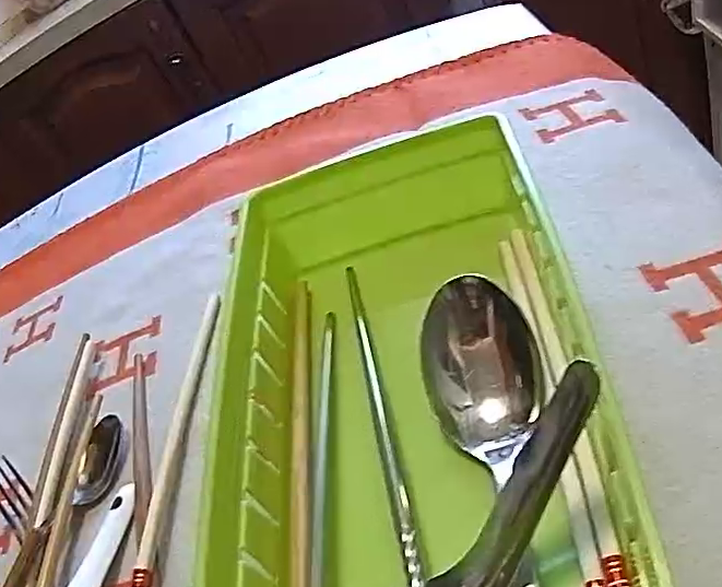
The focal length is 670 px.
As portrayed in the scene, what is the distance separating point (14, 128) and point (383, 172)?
0.944 metres

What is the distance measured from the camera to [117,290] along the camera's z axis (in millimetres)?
389

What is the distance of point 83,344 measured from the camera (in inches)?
13.23

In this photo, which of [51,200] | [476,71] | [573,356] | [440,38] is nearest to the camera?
[573,356]

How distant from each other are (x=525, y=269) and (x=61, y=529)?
0.717 ft

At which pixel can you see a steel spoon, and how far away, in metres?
[478, 364], 0.212 metres

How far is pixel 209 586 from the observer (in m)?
0.163

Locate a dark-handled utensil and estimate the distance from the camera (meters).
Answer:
(528, 495), 0.158 meters

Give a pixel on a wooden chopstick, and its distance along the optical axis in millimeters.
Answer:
(300, 452), 233 millimeters

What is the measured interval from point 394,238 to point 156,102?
0.820 metres

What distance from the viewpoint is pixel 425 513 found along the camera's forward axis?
204mm

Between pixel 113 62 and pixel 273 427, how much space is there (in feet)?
2.963

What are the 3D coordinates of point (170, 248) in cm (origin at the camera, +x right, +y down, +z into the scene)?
(-11.4, -3.0, 39.6)

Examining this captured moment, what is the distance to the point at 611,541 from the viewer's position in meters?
0.167

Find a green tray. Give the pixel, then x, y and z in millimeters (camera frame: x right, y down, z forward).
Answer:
(622, 459), at (61, 37, 144)

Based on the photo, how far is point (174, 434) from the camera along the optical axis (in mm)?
267

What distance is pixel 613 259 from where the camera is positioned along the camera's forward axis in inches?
10.09

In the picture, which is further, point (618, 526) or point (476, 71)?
point (476, 71)

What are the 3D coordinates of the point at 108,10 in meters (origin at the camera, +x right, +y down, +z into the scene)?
(-0.370, -0.443, 0.897)

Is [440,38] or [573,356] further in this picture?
[440,38]

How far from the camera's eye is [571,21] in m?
0.937
